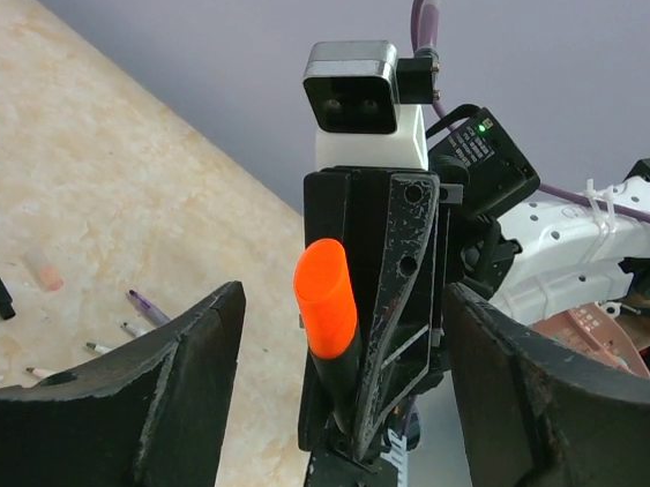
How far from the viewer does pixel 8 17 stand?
569 millimetres

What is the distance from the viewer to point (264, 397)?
46.5 centimetres

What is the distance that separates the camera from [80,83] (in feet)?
1.900

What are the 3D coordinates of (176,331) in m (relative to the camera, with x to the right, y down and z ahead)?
(-0.033, 0.020, 0.102)

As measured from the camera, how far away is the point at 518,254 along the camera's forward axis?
35.2 centimetres

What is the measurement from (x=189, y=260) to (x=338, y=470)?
10.86 inches

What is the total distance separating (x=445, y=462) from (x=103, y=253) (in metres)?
0.480

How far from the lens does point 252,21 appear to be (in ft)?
2.125

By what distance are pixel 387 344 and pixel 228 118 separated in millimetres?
619

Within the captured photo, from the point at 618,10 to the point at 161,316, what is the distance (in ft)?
2.204

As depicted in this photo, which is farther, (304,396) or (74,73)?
(74,73)

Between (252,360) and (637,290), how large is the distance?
401 millimetres

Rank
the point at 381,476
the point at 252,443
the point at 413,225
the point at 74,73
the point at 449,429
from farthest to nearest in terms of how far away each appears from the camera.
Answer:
1. the point at 449,429
2. the point at 74,73
3. the point at 381,476
4. the point at 252,443
5. the point at 413,225

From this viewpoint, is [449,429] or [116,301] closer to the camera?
[116,301]

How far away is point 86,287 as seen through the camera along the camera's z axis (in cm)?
41.1

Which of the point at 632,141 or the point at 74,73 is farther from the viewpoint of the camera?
the point at 632,141

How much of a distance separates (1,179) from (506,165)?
43.7 centimetres

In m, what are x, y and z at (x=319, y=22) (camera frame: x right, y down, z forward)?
(-0.008, -0.314, 0.634)

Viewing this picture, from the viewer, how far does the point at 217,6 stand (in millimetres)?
645

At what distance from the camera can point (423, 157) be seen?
22.7 cm

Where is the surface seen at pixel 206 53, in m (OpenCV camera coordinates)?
(-0.180, -0.287, 0.681)

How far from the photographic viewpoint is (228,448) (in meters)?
0.404

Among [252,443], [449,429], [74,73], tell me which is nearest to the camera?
[252,443]
